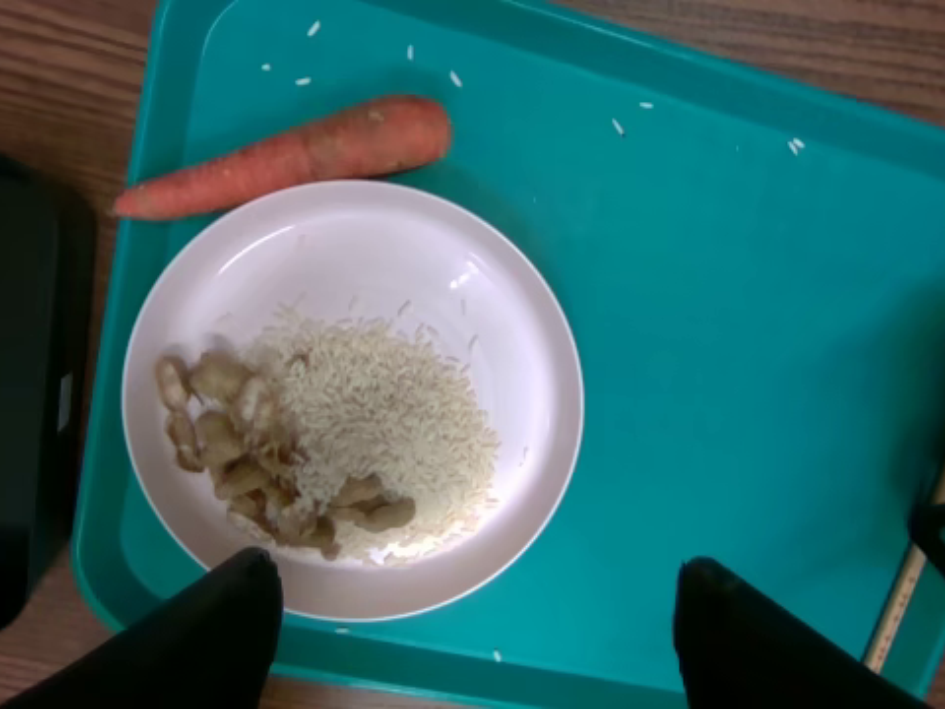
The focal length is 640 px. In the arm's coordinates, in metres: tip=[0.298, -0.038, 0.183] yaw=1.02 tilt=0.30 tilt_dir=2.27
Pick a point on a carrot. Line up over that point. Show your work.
Carrot: at (384, 136)
Where the gripper would land: (436, 363)
Offset right in the image ≈ -0.019 m
Offset up in the image ≈ 0.089 m
Image right, in the arm's axes = (cos(yaw), sin(yaw)) = (cos(1.02), sin(1.02)) = (0.523, 0.852)
Image up, in the arm's axes = (-sin(yaw), cos(yaw)) = (-0.852, 0.523)
Move = offset right × image right + offset up × image up = -0.019 × (0.523, 0.852) + 0.089 × (-0.852, 0.523) = (-0.086, 0.030) m
Goal = tip + move = (0.298, -0.038) + (-0.086, 0.030) = (0.212, -0.008) m
Distance to move = √((-0.086)² + 0.030²) = 0.091 m
Lined up to begin with (within 0.02 m)? 0.091 ≥ 0.02, so no
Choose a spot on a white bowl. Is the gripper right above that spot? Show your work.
White bowl: at (331, 243)
Where the gripper would land: (436, 363)
Offset right in the image ≈ -0.042 m
Offset up in the image ≈ 0.051 m
Image right, in the arm's axes = (cos(yaw), sin(yaw)) = (cos(1.02), sin(1.02)) = (0.523, 0.852)
Image up, in the arm's axes = (-sin(yaw), cos(yaw)) = (-0.852, 0.523)
Move = offset right × image right + offset up × image up = -0.042 × (0.523, 0.852) + 0.051 × (-0.852, 0.523) = (-0.065, -0.009) m
Goal = tip + move = (0.298, -0.038) + (-0.065, -0.009) = (0.233, -0.047) m
Distance to move = √((-0.065)² + (-0.009)²) = 0.066 m
Lined up (within 0.02 m)? 0.066 ≥ 0.02, so no
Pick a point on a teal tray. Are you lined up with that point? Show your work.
Teal tray: at (782, 282)
Where the gripper would land: (436, 363)
Offset right in the image ≈ 0.156 m
Offset up in the image ≈ 0.035 m
Image right, in the arm's axes = (cos(yaw), sin(yaw)) = (cos(1.02), sin(1.02)) = (0.523, 0.852)
Image up, in the arm's axes = (-sin(yaw), cos(yaw)) = (-0.852, 0.523)
Move = offset right × image right + offset up × image up = 0.156 × (0.523, 0.852) + 0.035 × (-0.852, 0.523) = (0.052, 0.151) m
Goal = tip + move = (0.298, -0.038) + (0.052, 0.151) = (0.350, 0.113) m
Distance to move = √(0.052² + 0.151²) = 0.160 m
Lined up (within 0.02 m)? 0.160 ≥ 0.02, so no
